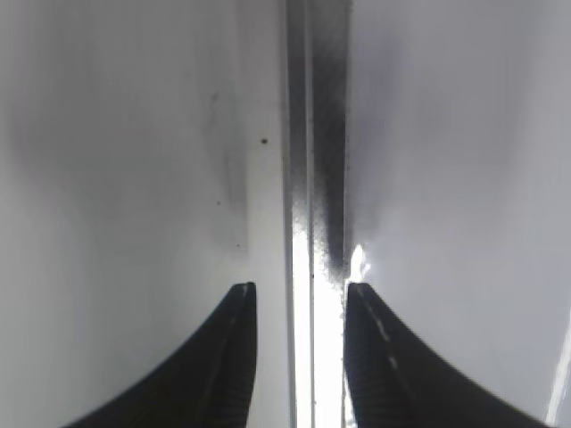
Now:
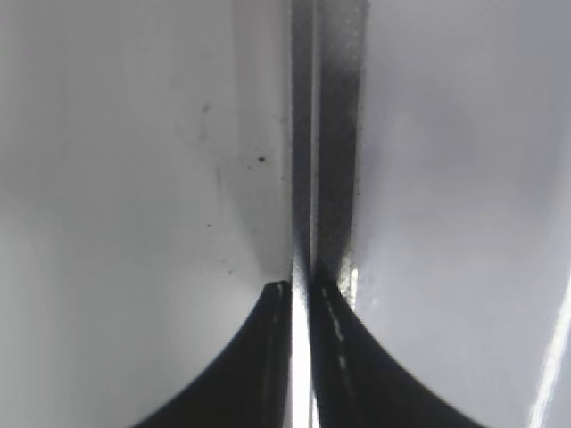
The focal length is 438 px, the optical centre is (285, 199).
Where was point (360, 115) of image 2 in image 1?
[349, 100]
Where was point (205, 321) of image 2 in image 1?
[216, 288]
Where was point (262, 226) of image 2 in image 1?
[266, 200]
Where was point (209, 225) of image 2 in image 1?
[219, 199]
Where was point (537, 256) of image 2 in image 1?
[509, 225]
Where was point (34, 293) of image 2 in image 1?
[66, 263]
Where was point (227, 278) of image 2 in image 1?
[235, 248]
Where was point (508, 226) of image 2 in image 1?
[481, 197]
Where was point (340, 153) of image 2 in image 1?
[332, 134]
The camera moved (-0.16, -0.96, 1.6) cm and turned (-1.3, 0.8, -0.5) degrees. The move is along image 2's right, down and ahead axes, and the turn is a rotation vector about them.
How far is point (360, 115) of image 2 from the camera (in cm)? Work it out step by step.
Match in image 1: (349, 100)
Lens distortion: small
With the camera's turn undone = (349, 100) rotated by (1.3, -0.8, 0.5) degrees = (344, 90)
Disparity in y = 90 - 115 = -25 px
Pixels from centre = 90 - 199 = -109 px
Depth = (focal length * move down - pixels from centre * move ahead) / disparity = (438 * (-0.96) - (-109) * 1.6) / (-25) = (-420.48 - (-174.4)) / (-25) = -246.08 / (-25) = 9.8 cm
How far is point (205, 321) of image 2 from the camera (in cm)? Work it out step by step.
Match in image 1: (216, 288)
Lens distortion: small
With the camera's turn undone = (216, 288) rotated by (1.3, -0.8, 0.5) degrees = (209, 277)
Disparity in y = 277 - 321 = -44 px
Pixels from centre = 277 - 199 = 78 px
Depth = (focal length * move down - pixels from centre * move ahead) / disparity = (438 * (-0.96) - 78 * 1.6) / (-44) = (-420.48 - 124.8) / (-44) = -545.28 / (-44) = 12.4 cm
